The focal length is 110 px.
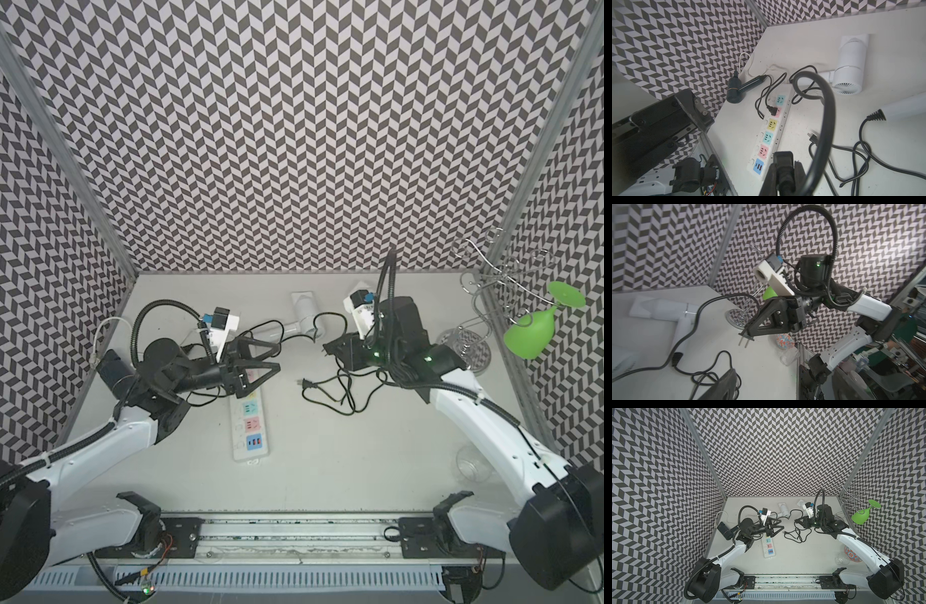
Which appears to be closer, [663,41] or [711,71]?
[663,41]

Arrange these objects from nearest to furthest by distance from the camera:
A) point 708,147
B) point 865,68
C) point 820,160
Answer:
point 820,160
point 865,68
point 708,147

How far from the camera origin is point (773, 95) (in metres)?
0.419

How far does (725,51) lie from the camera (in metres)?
0.654

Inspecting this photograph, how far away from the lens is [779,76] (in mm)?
479

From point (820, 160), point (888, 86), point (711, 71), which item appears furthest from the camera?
point (711, 71)

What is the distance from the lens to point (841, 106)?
0.946ft

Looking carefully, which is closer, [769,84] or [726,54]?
[769,84]

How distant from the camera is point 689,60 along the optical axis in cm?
56.7

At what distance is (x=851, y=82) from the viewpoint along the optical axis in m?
0.240

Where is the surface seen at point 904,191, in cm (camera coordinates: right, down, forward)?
(23.8, 15.4, 17.0)

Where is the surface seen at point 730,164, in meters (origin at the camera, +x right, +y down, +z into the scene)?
(-0.148, 0.246, 0.446)

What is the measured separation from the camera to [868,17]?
34.7 centimetres

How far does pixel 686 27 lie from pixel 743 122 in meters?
0.448

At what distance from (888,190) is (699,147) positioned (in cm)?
74.5

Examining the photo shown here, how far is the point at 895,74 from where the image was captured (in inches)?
9.63

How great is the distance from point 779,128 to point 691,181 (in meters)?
0.324

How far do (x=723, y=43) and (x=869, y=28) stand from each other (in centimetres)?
63.0

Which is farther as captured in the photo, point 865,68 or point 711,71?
point 711,71

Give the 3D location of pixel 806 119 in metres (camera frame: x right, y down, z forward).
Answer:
(0.115, 0.061, 0.337)

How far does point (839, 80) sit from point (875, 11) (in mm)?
290

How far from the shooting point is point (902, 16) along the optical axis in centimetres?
28.7

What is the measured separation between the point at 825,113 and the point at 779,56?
0.515 metres
